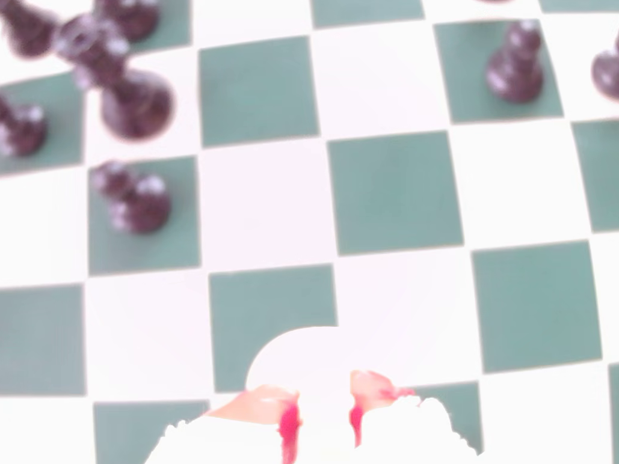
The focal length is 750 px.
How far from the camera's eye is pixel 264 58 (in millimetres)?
225

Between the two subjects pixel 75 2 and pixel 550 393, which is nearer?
pixel 550 393

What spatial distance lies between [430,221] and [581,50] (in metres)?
0.076

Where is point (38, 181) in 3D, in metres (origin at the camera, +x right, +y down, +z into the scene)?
(-0.086, -0.017, 0.225)

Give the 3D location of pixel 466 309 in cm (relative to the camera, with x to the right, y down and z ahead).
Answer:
(4.3, 2.1, 20.0)

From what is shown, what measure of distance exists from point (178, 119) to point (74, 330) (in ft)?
0.235

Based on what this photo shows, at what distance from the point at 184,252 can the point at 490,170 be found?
92 millimetres

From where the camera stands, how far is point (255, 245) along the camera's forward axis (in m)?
0.211

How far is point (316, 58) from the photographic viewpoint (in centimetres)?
22.3

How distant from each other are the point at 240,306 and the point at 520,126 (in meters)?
0.097

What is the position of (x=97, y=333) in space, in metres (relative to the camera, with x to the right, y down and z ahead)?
(-0.062, 0.030, 0.210)

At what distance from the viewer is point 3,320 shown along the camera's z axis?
0.215 m

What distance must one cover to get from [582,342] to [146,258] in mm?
128

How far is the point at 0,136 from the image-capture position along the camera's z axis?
22.3 cm

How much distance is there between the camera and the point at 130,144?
8.80 inches

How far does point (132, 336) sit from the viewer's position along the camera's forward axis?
8.23 inches

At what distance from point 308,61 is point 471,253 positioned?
0.077 m

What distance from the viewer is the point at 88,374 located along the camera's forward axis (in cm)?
20.8

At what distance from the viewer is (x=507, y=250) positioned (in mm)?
203
